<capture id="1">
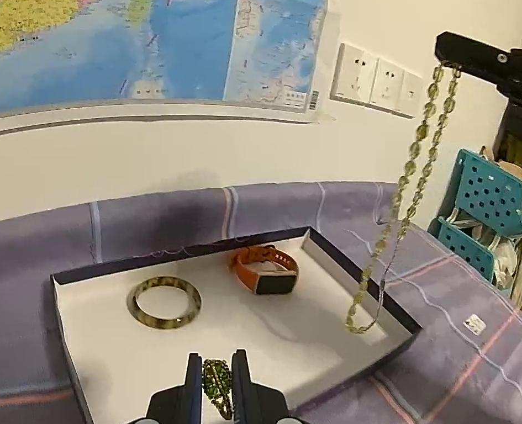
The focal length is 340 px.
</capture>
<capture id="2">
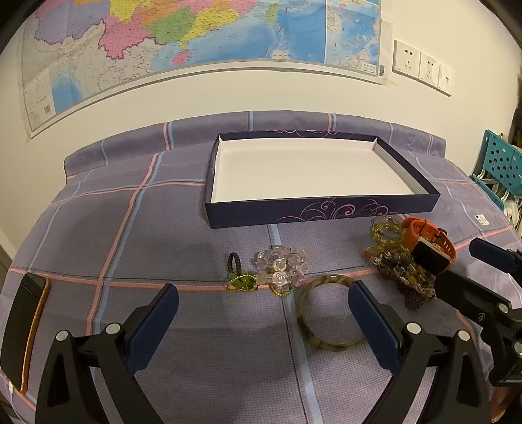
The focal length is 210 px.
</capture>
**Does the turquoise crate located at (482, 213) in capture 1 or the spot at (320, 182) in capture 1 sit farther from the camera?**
the turquoise crate located at (482, 213) in capture 1

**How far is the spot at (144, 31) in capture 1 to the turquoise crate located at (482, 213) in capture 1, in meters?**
0.912 meters

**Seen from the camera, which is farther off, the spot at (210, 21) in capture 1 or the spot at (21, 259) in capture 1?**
the spot at (210, 21) in capture 1

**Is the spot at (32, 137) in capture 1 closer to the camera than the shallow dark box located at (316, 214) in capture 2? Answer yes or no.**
no

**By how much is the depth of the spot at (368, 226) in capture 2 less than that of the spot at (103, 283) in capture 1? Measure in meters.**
0.071 meters

